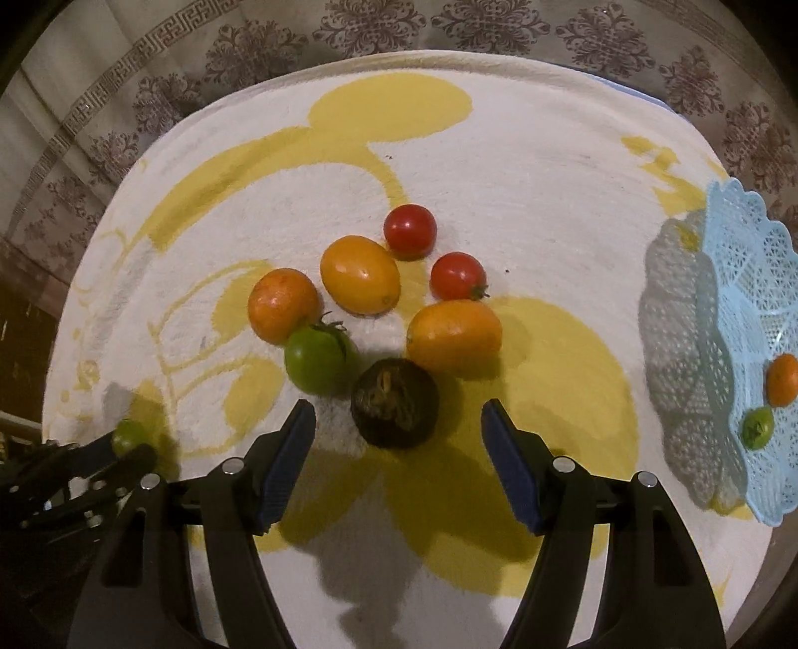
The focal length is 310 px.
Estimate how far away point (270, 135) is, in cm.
22.5
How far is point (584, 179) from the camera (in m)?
0.162
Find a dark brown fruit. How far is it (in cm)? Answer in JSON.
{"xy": [393, 402], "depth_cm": 12.2}
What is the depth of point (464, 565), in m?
0.113
